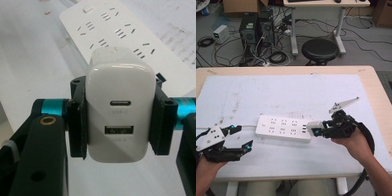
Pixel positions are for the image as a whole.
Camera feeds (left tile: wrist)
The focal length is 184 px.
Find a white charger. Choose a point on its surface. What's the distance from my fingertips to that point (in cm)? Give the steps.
Where the fingertips would meet: pixel (114, 111), depth ≈ 11.2 cm
White charger: pixel (120, 114), depth ≈ 9.1 cm
Forward = object depth - fingertip depth = 9.1 - 11.2 = -2.1 cm
Right of the fingertips ≈ 0.2 cm
Down from the fingertips ≈ 0.0 cm
Total distance = √(forward² + right² + down²) = √((-2.1)² + 0.2² + 0.0²) = 2.1 cm
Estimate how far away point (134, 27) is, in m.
0.231
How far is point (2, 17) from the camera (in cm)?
38.3
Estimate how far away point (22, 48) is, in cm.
32.0
